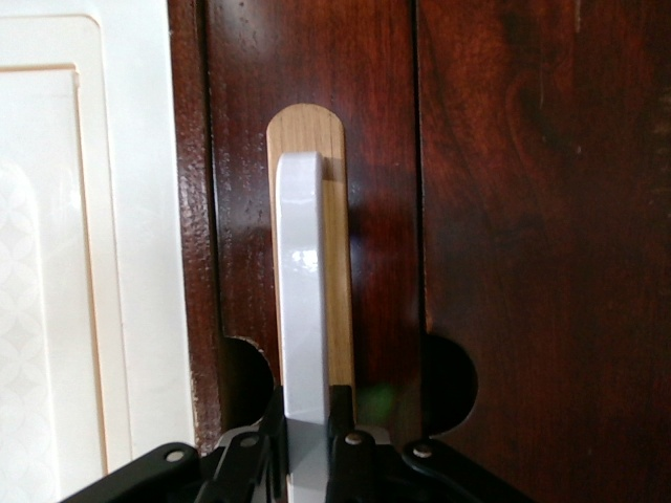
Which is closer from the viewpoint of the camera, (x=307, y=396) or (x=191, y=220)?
(x=307, y=396)

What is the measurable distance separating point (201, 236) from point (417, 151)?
0.090 meters

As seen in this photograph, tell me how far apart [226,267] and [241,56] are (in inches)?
3.20

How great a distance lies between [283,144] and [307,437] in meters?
0.103

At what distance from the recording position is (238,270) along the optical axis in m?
0.162

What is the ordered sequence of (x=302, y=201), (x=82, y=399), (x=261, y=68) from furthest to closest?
(x=82, y=399) > (x=261, y=68) > (x=302, y=201)

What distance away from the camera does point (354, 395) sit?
156 mm

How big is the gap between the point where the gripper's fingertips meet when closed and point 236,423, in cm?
3.6

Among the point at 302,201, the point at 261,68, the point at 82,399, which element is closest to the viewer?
the point at 302,201

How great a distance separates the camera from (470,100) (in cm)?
14.7

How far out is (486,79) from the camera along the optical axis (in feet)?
0.478

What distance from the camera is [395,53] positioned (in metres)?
0.148

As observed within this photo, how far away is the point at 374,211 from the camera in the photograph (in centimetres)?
15.4

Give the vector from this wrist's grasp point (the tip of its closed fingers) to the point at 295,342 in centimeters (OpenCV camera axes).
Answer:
(-0.2, -2.5, -3.4)

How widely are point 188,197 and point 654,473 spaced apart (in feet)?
0.688

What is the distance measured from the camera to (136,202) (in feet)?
0.535

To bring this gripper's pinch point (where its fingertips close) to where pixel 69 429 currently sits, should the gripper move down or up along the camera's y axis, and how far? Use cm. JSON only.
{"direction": "down", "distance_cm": 2.3}

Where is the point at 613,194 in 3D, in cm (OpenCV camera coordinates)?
(10.0, -2.3, 14.7)

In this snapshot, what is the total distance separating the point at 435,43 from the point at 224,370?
150mm

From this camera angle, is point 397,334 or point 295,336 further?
point 397,334

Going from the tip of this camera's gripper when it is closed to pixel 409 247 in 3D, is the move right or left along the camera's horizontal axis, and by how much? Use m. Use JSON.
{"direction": "right", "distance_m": 0.039}

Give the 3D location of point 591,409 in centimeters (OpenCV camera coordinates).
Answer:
(9.7, 5.8, 15.5)

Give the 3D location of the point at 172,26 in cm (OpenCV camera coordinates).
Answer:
(-6.3, -8.8, 15.4)

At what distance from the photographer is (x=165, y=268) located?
0.541 feet

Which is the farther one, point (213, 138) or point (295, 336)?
point (213, 138)

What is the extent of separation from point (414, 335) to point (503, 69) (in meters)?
0.103

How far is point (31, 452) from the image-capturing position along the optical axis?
179 millimetres
